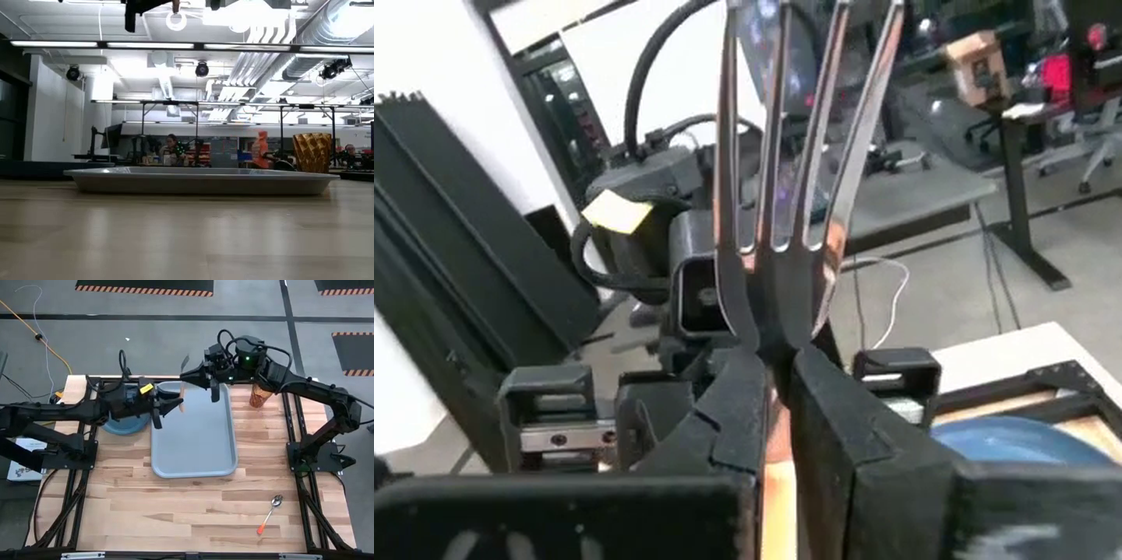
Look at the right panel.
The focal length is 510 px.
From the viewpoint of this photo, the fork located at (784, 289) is 10.0 cm away.
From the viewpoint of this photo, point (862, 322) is 248.7 cm away.
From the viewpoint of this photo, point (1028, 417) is 59.7 cm away.
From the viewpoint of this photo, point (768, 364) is 9.7 cm away.
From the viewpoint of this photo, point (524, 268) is 304.4 cm away.
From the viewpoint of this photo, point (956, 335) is 217.9 cm away.
